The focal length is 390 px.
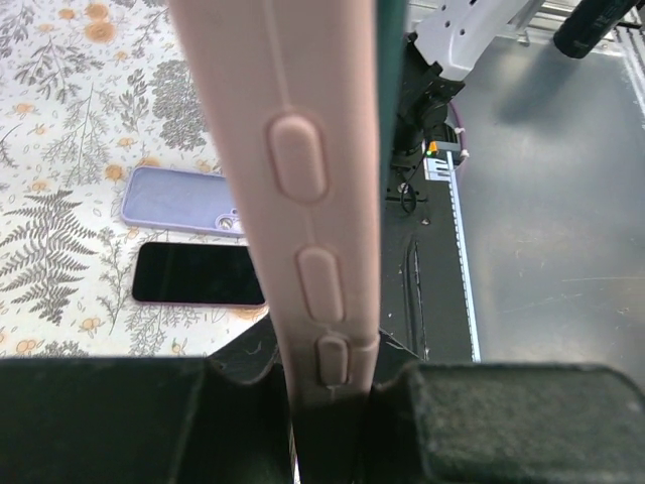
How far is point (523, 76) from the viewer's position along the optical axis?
26.03 inches

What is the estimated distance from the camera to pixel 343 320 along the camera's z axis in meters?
0.06

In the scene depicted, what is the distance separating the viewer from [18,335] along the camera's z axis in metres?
0.39

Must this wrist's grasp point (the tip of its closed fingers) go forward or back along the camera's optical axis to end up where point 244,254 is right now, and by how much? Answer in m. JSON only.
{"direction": "forward", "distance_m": 0.301}

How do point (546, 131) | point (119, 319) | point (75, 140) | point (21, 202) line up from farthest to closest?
point (546, 131), point (75, 140), point (21, 202), point (119, 319)

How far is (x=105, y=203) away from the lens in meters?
0.45

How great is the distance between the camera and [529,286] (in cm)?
50.6

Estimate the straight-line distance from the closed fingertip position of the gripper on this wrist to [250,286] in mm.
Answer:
298

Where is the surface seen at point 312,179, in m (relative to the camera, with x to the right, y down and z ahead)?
(-0.001, -0.007, 0.045)

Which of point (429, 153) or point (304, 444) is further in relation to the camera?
point (429, 153)

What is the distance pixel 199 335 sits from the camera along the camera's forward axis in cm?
41.6

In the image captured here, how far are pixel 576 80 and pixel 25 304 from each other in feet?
2.87

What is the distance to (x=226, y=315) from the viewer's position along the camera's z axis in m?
0.43

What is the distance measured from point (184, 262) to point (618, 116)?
736 mm

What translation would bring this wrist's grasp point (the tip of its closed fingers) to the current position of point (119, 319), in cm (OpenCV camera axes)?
(-21.2, 5.8, 25.9)

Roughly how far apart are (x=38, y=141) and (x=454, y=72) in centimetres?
48.8

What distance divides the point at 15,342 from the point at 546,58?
34.41 inches

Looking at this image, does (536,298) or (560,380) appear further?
(536,298)

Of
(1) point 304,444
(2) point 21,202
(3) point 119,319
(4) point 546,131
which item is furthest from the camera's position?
(4) point 546,131

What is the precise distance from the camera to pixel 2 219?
0.43 m

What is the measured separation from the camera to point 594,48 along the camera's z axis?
2.369 feet

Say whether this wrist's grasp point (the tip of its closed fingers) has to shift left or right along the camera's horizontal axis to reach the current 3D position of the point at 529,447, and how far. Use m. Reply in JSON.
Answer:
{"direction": "right", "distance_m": 0.018}

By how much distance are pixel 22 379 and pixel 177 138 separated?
1.703 ft

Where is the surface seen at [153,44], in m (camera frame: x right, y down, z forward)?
(-0.243, -0.287, 0.555)

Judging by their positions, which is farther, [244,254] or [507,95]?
[507,95]

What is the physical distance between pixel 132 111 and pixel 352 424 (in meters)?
0.54

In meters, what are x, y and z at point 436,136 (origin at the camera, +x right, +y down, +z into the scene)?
(0.165, -0.160, 0.574)
